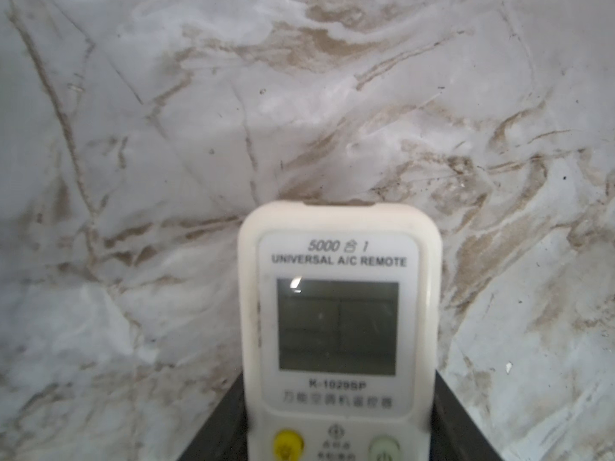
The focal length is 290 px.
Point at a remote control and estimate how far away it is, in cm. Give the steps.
Position in the image: (339, 303)
Opposite edges: (241, 331), (436, 331)
Size in the image = 436 - 241 = 195 px
Actual size: about 4.7 cm
Distance from the camera = focal length * actual size / size in the image = 290 * 4.7 / 195 = 7.0 cm
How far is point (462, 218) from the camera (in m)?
0.120
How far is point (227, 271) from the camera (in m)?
0.107
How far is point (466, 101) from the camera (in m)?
0.122
